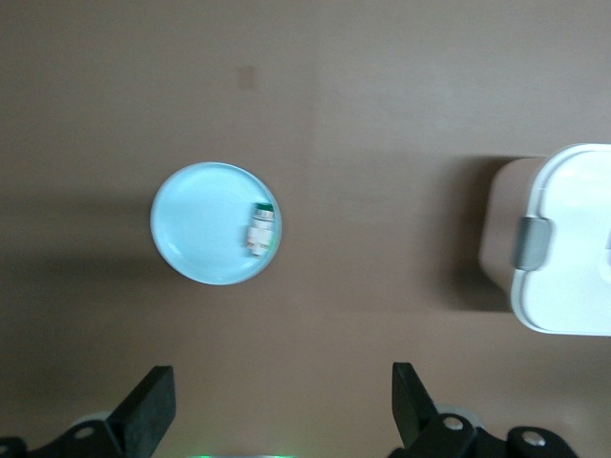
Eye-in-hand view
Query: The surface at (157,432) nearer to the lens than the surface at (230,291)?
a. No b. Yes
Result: b
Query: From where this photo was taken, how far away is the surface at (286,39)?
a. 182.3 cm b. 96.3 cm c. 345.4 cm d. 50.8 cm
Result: d
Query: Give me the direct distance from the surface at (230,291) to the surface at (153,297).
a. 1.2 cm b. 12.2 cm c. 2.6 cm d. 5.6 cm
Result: b
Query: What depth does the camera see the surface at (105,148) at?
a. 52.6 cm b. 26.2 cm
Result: a
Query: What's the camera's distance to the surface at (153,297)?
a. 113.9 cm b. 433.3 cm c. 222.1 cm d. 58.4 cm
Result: d
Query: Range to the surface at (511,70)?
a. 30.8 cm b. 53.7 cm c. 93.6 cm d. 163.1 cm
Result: b
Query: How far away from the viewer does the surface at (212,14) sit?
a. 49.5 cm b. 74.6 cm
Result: a
